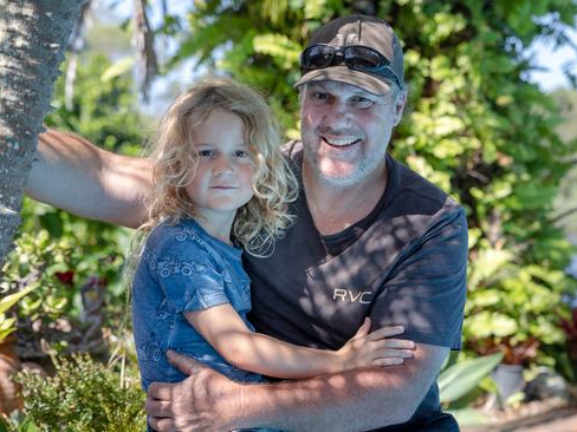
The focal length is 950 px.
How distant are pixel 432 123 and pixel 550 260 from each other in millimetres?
1436

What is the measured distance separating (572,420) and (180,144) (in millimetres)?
4716

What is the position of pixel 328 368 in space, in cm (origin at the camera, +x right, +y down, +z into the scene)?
(11, 44, 275)

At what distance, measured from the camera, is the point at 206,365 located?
8.79 feet

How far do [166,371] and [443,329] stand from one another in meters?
0.84

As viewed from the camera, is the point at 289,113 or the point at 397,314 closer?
the point at 397,314

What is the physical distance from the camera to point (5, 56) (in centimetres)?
225

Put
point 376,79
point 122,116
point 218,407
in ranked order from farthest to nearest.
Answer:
1. point 122,116
2. point 376,79
3. point 218,407

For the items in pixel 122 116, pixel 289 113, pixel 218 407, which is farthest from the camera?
pixel 122 116

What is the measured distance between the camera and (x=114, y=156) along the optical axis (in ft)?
10.7

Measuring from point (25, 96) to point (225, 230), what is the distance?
0.83m

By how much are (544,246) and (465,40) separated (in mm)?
1548

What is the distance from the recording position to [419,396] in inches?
111

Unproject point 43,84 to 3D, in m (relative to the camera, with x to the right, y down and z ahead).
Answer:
(-0.60, -0.32, 2.31)

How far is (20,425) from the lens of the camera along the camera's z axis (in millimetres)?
3189

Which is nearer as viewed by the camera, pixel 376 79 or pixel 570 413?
pixel 376 79

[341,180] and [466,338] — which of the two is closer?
[341,180]

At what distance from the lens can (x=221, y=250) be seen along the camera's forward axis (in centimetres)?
282

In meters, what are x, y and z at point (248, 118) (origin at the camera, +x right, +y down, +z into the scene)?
(-0.12, -0.29, 2.87)

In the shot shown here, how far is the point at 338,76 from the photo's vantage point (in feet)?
10.2

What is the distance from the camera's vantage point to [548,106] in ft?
21.6

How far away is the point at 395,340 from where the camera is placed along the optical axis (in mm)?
2799

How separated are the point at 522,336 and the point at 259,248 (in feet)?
13.5
